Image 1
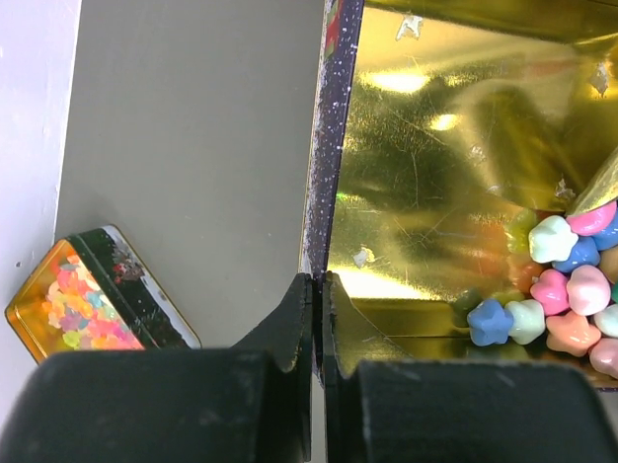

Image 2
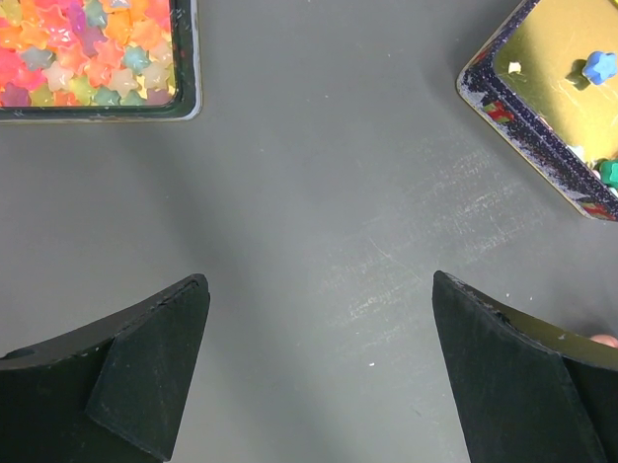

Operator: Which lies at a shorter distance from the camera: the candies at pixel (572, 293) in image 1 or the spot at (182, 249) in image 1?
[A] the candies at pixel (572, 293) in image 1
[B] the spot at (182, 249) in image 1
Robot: A
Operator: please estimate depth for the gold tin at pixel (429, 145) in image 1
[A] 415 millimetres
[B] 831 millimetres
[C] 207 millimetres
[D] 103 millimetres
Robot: C
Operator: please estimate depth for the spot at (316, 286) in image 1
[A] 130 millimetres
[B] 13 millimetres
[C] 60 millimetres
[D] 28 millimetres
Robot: A
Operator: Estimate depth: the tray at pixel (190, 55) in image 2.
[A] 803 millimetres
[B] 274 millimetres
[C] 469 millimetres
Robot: B
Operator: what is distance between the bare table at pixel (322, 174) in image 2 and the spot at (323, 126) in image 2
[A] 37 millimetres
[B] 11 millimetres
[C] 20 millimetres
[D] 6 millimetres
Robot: A
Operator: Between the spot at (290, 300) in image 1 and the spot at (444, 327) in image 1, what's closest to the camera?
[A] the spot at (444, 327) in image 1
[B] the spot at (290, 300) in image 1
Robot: B
